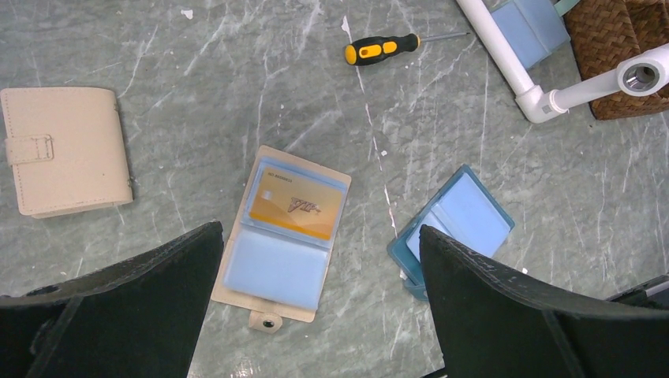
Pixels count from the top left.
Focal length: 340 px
- How big is the sideways gap from the hand to the gold credit card, and which way?
- left 3.4 centimeters
- I need the approach-axis distance from the fingertips to the card holder seen at (63, 142).
- 12.6 centimeters
- In a straight line, how far is the yellow-and-black screwdriver from the fingertips?
- 29.9 centimeters
- Do I correct left or right to get aligned with the card holder seen at (63, 142)?
- left
- Quick check: fingertips to the gold credit card, along the approach axis, how far?
- 13.1 centimeters
